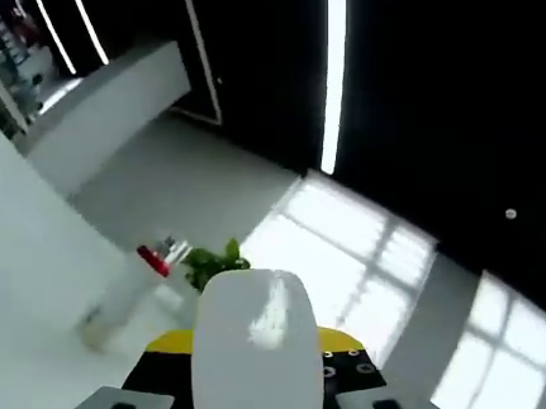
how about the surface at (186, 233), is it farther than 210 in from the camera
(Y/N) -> N.
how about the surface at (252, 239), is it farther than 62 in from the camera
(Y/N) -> Y.
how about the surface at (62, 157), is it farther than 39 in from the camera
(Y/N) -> Y.
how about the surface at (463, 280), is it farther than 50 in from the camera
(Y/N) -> Y.
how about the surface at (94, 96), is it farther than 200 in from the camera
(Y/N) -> N.
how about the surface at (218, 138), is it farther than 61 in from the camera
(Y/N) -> Y.
